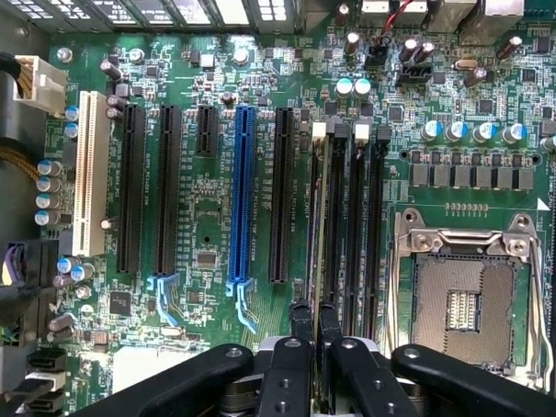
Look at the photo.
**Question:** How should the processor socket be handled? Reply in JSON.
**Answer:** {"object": "processor socket", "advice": ["avoid touching the contacts", "hold only the metal frame or lever", "keep dust and tools away from it"]}

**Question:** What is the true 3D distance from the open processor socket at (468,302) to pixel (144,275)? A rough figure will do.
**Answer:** 17 cm

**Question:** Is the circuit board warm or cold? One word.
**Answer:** Unknown

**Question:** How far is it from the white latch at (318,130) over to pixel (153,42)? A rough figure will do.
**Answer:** 11 cm

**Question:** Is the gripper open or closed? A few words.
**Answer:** Nearly closed

